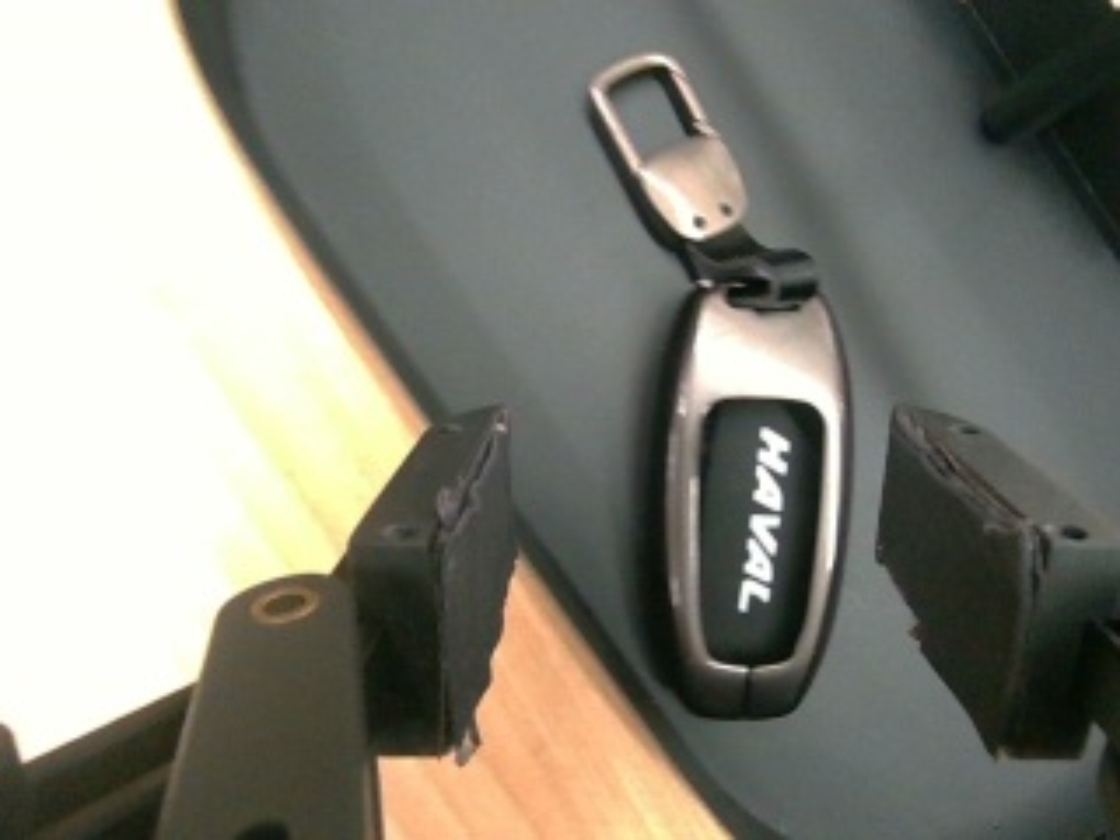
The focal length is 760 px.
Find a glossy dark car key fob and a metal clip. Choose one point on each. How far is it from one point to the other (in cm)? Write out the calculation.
Glossy dark car key fob: pixel (761, 404), depth ≈ 14.9 cm
Metal clip: pixel (687, 176), depth ≈ 16.4 cm
Offset across the image ≈ 5.1 cm
Depth offset = 16.4 - 14.9 = 1.5 cm
Total distance = sqrt(offset across the image^2 + depth offset^2) = sqrt(5.1^2 + 1.5^2) = 5.3 cm
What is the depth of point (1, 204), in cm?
15.2
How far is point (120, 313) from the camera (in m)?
0.154
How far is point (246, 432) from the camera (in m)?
0.156
